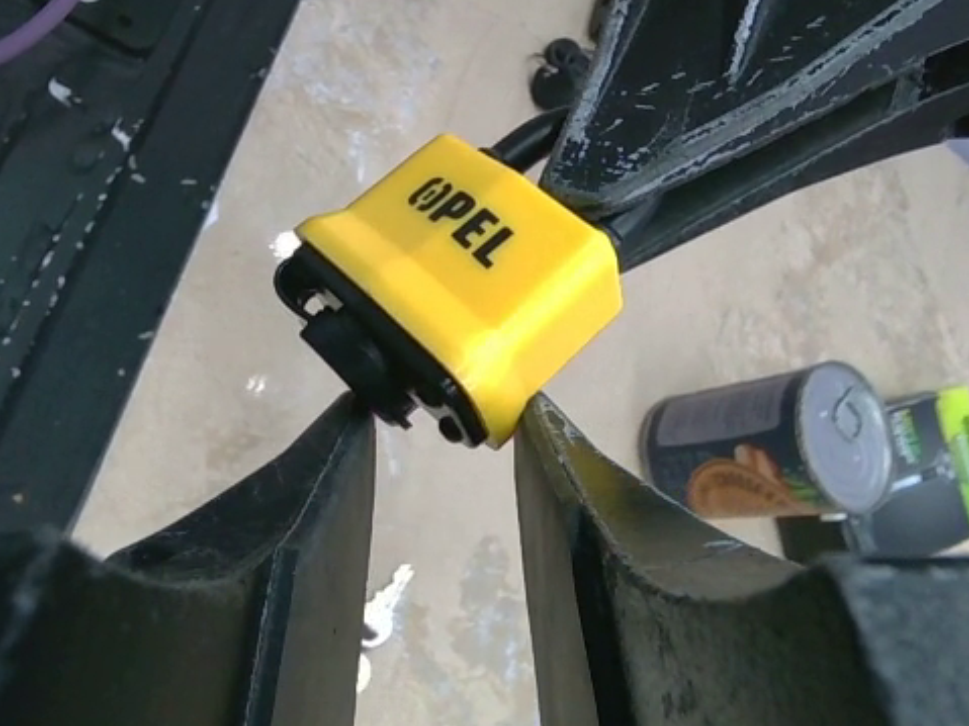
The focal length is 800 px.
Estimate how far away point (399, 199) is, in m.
0.134
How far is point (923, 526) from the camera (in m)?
0.496
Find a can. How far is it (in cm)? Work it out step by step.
Position in the image: (794, 443)
Edges: (641, 445), (888, 436)
Apparent size = √((888 - 641)² + (445 - 436)²) = 247 px
Real size ≈ 12.5 cm
Distance from the camera = focal length × real size / apparent size = 800 × 12.5 / 247 = 40.5 cm
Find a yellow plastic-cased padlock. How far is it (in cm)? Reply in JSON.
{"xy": [492, 276], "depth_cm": 12.2}
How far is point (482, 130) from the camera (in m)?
0.457
